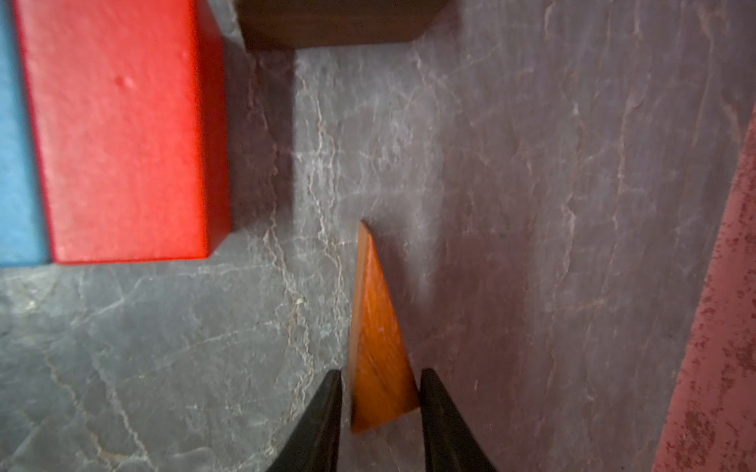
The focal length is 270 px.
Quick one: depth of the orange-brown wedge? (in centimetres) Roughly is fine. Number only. 8
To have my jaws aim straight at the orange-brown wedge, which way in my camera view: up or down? up
